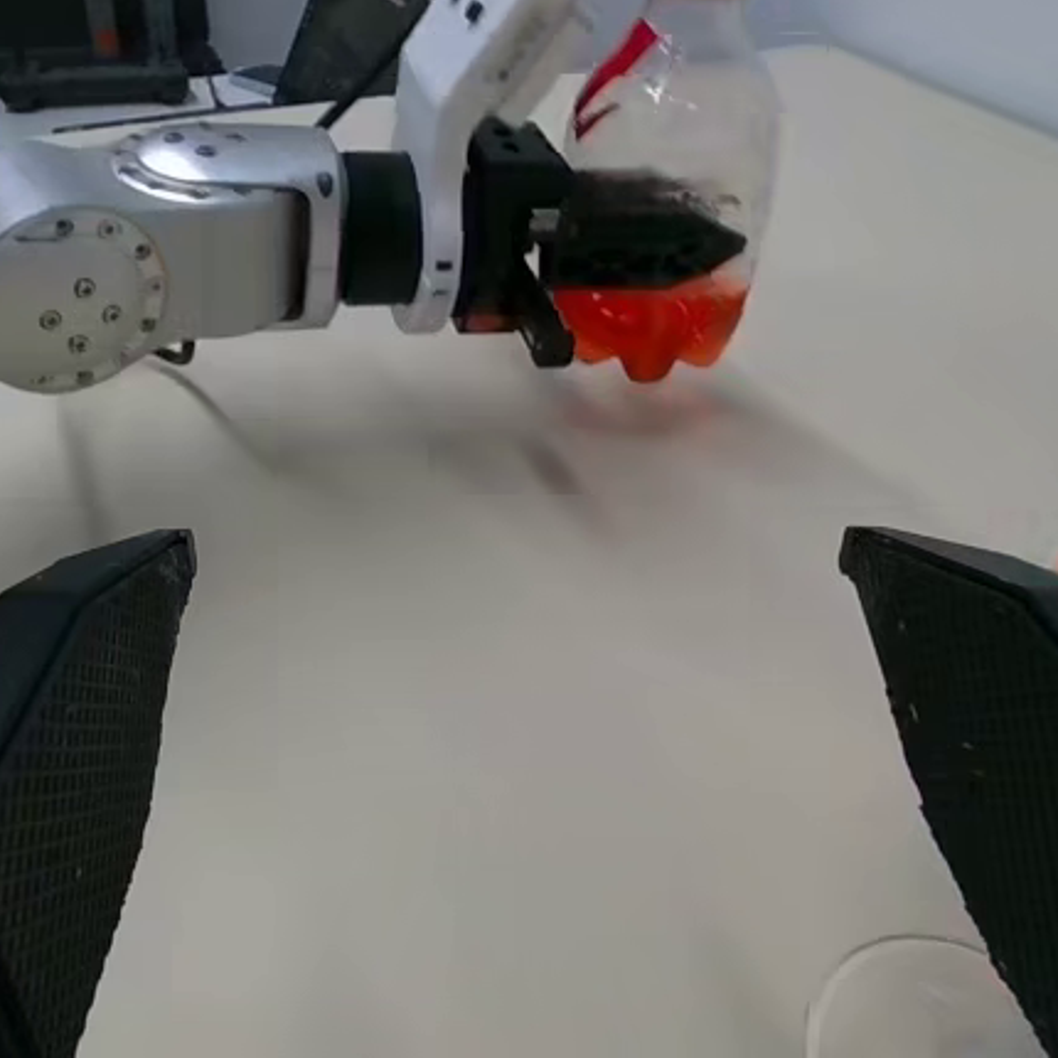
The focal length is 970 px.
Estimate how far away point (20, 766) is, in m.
0.062
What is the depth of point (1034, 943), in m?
0.071
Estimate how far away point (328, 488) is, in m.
0.347
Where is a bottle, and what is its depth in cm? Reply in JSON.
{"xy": [677, 104], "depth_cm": 30.0}
